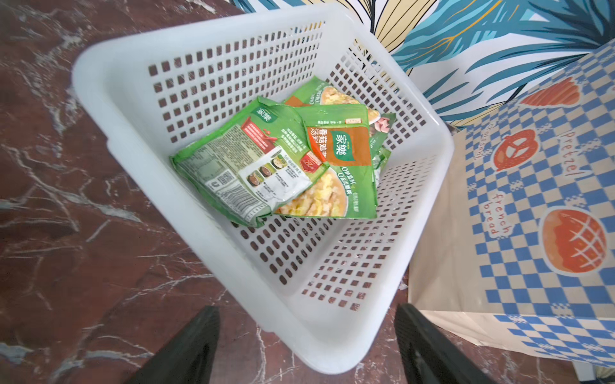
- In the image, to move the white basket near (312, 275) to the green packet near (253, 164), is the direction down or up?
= up
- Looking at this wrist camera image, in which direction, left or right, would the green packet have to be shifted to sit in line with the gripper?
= right
